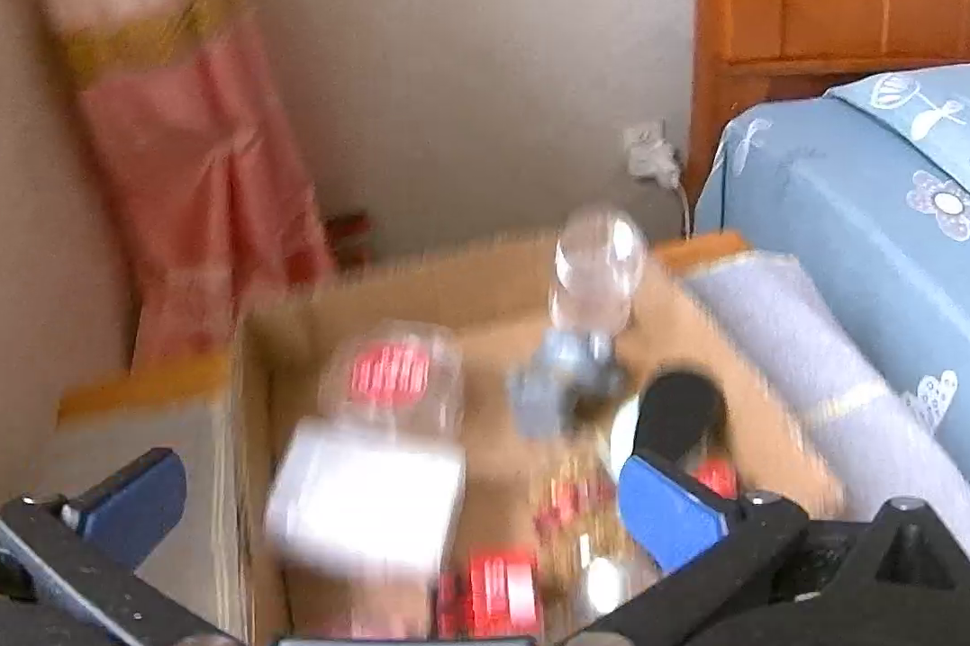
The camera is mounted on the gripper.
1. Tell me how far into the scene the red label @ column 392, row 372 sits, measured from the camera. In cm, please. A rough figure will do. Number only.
36
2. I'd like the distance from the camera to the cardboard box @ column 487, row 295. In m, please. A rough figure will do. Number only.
0.43
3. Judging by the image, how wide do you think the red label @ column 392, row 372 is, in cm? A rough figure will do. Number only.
4
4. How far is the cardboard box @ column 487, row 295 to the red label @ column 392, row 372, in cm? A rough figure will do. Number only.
10
